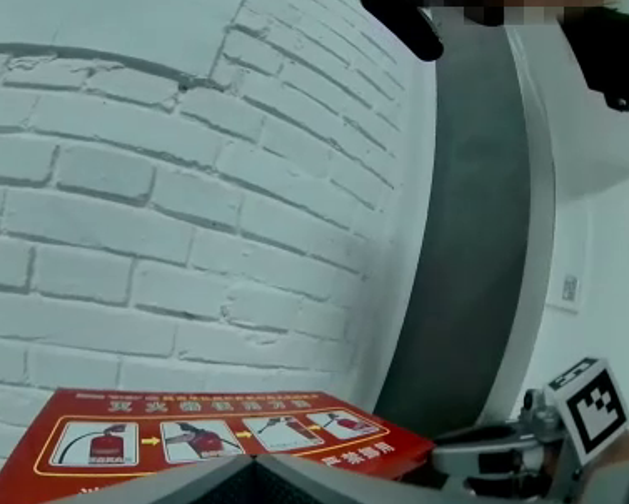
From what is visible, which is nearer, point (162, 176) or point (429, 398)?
point (162, 176)

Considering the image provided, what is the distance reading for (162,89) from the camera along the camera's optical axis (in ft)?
0.894

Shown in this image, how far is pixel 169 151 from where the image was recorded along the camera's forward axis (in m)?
0.277

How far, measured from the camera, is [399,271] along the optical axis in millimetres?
501

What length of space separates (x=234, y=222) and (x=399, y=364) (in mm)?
401

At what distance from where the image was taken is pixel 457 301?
1.425 feet

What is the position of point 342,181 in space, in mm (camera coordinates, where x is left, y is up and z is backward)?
(-49, 118, -441)

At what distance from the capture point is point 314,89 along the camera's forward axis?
0.413 m

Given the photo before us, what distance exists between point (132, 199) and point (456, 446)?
43.1 cm

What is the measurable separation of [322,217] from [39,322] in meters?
0.420

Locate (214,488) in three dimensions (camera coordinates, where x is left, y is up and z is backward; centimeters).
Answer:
(2.8, -7.4, -5.3)

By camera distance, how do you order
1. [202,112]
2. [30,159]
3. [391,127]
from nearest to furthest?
[30,159]
[202,112]
[391,127]

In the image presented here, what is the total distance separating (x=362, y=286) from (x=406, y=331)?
0.130m

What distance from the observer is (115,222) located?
0.237m

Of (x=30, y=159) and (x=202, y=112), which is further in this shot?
(x=202, y=112)

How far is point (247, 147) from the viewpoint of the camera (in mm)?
341

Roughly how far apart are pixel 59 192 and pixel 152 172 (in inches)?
4.44

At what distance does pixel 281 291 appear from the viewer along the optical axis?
1.205 ft

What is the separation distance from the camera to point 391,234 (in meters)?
0.510

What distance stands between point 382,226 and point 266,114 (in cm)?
28.0

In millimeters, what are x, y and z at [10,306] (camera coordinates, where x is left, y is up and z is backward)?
(334, -36, -150)

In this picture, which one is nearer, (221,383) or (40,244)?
(40,244)

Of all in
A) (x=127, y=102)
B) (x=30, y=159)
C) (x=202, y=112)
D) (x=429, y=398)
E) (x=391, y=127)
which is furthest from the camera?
(x=391, y=127)
